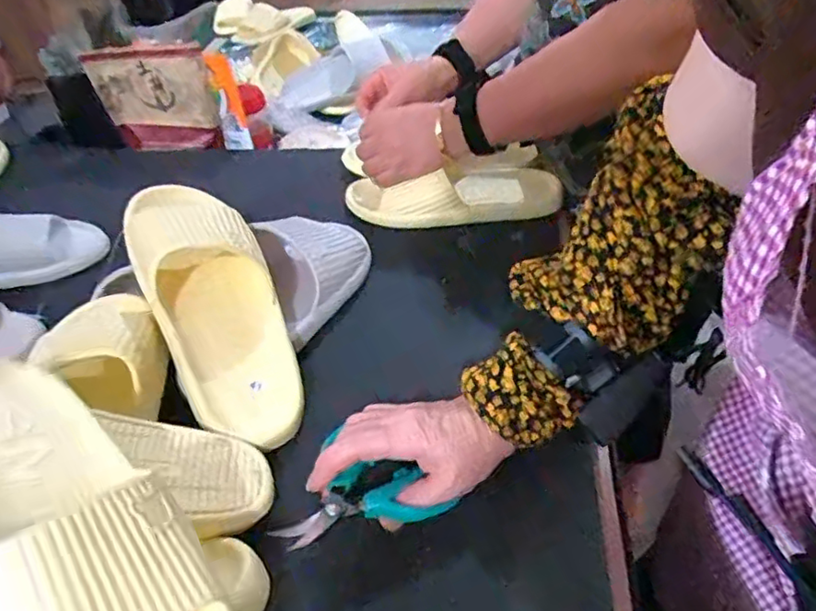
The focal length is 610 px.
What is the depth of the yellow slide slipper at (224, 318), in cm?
50.1
